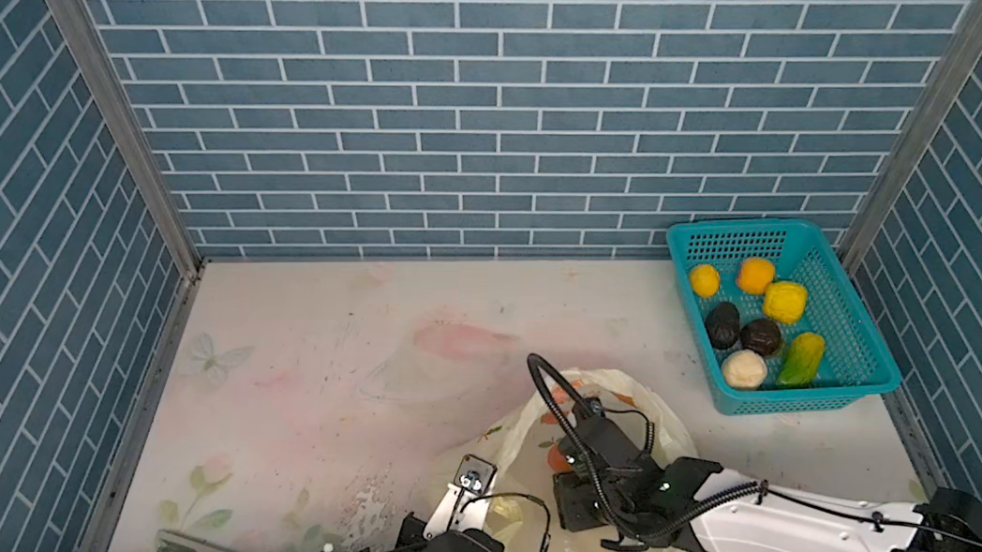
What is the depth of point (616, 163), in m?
1.121
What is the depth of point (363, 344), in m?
1.127
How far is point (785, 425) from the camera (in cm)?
102.7
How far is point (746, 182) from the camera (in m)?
1.149
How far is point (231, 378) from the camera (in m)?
1.084
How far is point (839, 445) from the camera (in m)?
1.021
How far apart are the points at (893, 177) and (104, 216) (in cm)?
122.4
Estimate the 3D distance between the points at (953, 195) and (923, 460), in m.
0.398
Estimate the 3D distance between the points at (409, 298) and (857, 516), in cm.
81.5
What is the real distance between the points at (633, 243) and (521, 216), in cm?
21.7
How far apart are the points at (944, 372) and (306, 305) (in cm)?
100.7
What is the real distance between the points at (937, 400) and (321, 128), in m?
1.025
